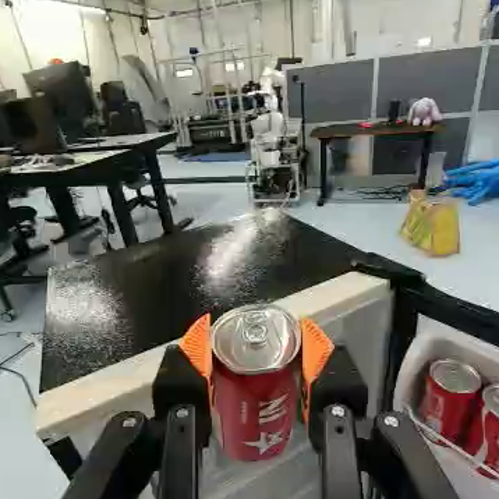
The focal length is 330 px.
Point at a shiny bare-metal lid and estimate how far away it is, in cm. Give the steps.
Pixel: (255, 338)
Endpoints: (212, 339), (300, 339)
Size in the image = 300 − 212 = 88 px
Actual size ≈ 4.7 cm
Depth = focal length × actual size ÷ size in the image = 330 × 4.7 ÷ 88 = 17.6 cm
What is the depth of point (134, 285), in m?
0.539
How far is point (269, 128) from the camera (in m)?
2.992
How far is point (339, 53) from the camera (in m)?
3.659
